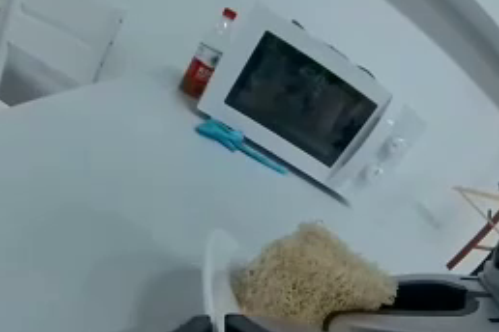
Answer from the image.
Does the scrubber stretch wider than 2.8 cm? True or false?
true

